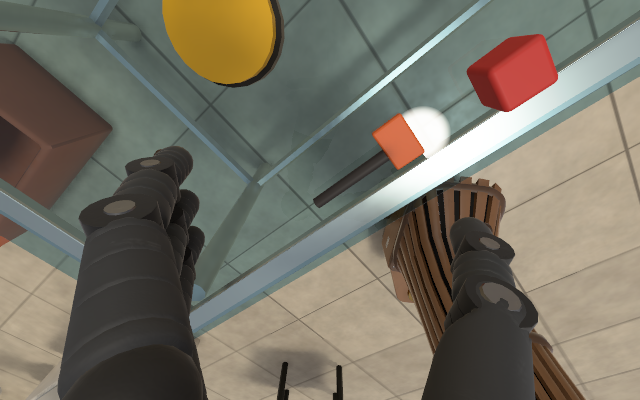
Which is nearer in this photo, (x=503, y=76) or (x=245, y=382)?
(x=503, y=76)

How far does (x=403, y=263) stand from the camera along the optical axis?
0.954 m

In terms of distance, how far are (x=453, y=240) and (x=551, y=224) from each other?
1.520 meters

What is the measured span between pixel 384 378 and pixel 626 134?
6.582ft

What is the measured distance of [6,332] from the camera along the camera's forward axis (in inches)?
72.29

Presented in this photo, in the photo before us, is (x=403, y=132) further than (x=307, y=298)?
No

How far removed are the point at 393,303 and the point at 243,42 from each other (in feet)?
5.232

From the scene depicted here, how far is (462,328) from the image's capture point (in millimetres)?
74

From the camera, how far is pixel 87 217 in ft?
0.213

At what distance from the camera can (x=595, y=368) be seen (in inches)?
70.10

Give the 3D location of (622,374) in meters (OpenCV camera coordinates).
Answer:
(2.139, 1.234, 1.803)

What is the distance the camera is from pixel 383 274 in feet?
4.673

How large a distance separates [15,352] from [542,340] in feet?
10.789

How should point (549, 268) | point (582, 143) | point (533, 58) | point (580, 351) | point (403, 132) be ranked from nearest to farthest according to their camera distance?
point (533, 58) → point (403, 132) → point (582, 143) → point (549, 268) → point (580, 351)

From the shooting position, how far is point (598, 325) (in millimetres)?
1563

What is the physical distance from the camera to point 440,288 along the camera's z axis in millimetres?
744

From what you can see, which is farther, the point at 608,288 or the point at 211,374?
the point at 211,374

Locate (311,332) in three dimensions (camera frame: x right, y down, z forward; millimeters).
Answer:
(-57, 885, 1703)

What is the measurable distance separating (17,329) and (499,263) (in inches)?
115.94

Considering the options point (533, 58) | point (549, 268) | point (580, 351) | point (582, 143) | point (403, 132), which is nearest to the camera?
point (533, 58)

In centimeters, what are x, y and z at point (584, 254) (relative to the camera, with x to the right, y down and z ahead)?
(135.4, 27.9, 130.5)

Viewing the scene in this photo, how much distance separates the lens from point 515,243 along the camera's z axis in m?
1.288

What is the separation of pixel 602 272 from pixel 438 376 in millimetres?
1991
